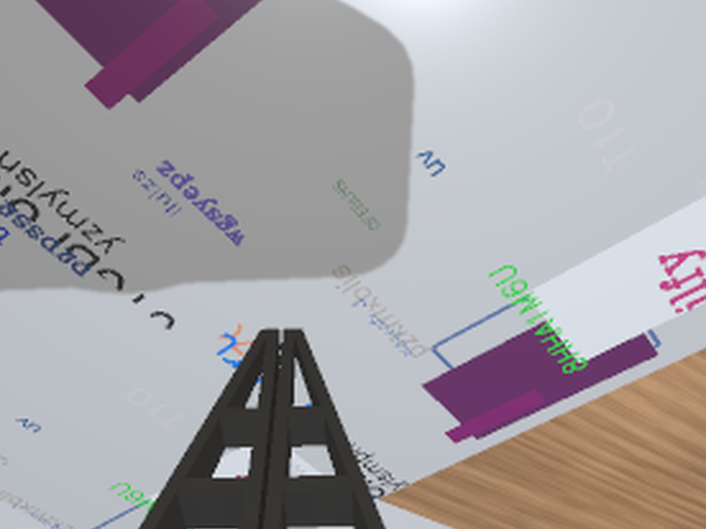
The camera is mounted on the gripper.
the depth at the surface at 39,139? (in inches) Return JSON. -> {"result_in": 4.9}
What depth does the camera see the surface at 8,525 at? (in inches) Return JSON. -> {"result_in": 8.3}
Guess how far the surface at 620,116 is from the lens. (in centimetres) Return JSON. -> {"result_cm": 13.1}
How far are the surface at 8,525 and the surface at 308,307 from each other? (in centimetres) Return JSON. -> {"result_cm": 14.2}
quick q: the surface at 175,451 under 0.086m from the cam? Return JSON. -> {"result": false}
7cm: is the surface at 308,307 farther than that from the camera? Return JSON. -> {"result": true}
